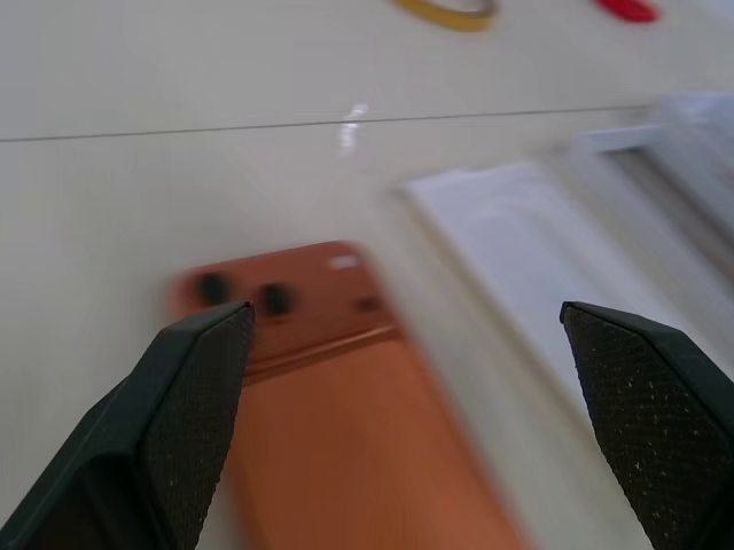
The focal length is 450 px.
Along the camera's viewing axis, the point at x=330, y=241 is 20 centimeters out.
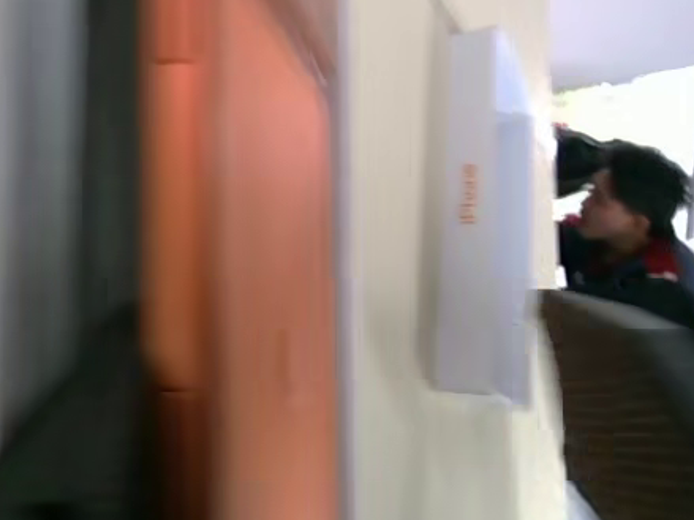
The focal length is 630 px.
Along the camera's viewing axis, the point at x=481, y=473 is 35 centimeters out.
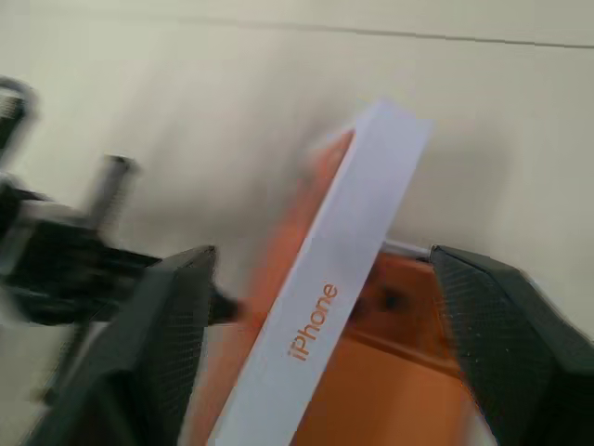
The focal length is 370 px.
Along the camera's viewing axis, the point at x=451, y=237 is 20 centimeters out.
